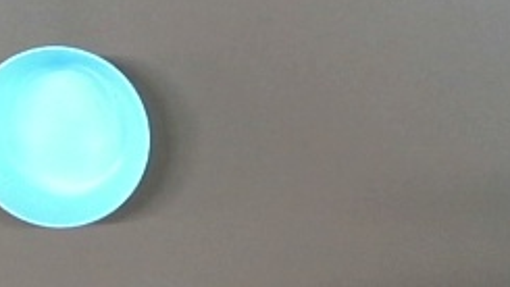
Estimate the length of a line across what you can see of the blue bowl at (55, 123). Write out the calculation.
Real size ~ 12.3 cm
Edge pixels: (58, 46), (58, 227)
Size in pixels = 227 - 46 = 181 px
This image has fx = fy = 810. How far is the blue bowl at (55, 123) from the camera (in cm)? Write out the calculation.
Distance = focal length * real size / size in pixels = 810 * 12.3 / 181 = 55.0 cm
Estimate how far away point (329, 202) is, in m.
0.575
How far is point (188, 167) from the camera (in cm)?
57.2
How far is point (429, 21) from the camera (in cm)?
55.0
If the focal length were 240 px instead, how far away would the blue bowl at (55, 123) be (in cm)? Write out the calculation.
Distance = focal length * real size / size in pixels = 240 * 12.3 / 181 = 16.3 cm
